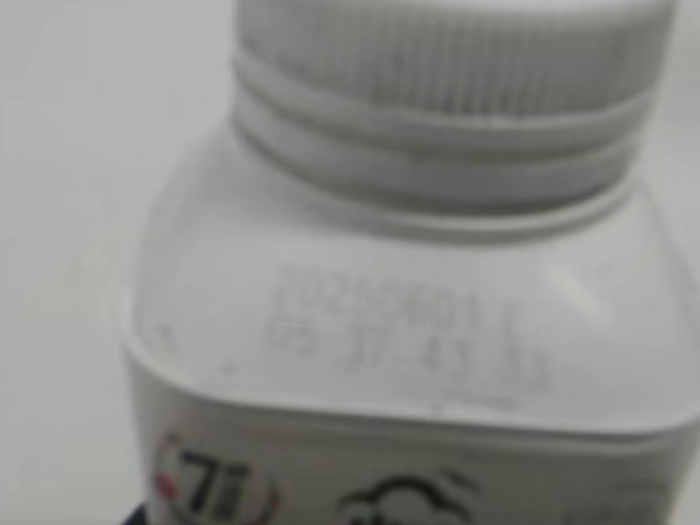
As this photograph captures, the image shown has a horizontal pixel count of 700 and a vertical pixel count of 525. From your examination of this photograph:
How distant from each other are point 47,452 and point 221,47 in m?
0.221

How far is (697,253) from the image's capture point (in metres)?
0.256

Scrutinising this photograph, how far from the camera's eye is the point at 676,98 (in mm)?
344

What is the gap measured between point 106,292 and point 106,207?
0.139 feet

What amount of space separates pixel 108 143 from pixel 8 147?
30 mm

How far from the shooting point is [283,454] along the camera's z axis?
72 mm

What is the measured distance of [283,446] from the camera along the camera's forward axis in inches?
2.83

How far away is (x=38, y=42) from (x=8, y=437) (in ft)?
0.730

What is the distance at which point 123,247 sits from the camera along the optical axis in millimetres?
251

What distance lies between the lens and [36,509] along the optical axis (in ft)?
0.580

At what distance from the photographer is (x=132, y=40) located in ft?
1.228

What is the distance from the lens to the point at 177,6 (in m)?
0.409

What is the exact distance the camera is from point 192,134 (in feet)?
1.010

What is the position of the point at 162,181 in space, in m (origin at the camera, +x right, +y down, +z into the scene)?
(-0.057, -0.025, 0.282)

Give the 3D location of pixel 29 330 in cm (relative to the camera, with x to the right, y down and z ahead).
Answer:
(-7.6, 1.6, 22.1)

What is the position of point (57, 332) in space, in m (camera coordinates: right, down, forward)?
(-0.069, 0.016, 0.220)
